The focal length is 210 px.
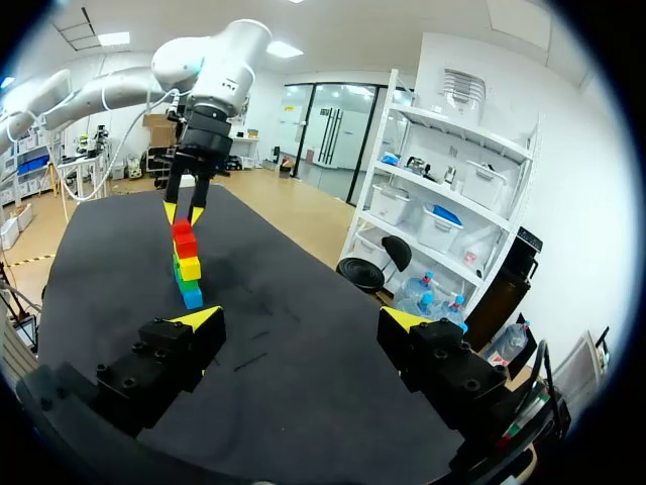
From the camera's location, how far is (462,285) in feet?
4.059

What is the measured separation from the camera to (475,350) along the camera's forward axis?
110.3 centimetres

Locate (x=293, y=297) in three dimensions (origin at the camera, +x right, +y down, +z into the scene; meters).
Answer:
(-0.032, 0.122, 0.410)

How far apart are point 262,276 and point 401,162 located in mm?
1652

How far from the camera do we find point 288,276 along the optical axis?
1.523 ft

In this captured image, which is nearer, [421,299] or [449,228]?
[421,299]

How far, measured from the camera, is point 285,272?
0.475m

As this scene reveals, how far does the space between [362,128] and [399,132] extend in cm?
71.5

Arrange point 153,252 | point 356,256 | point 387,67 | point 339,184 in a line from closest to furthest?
1. point 153,252
2. point 356,256
3. point 387,67
4. point 339,184

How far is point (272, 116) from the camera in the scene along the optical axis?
14.552 feet

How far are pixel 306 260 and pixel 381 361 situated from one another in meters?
0.309

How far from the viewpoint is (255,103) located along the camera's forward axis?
158.85 inches

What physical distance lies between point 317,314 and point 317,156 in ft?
12.778

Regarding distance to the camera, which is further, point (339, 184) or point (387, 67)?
point (339, 184)

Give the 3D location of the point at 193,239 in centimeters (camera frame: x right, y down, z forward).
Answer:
(-17.9, 0.6, 29.5)

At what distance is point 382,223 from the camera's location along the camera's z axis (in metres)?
1.483

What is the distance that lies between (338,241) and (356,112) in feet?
7.484

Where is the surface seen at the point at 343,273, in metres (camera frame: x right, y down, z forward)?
(0.195, 0.215, 1.204)

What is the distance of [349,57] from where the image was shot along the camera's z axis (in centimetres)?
259.1

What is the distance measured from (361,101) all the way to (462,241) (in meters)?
2.759

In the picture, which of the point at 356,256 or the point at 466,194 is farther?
the point at 356,256

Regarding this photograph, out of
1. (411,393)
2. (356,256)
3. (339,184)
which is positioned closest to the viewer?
(411,393)

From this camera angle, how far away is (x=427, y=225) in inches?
48.12
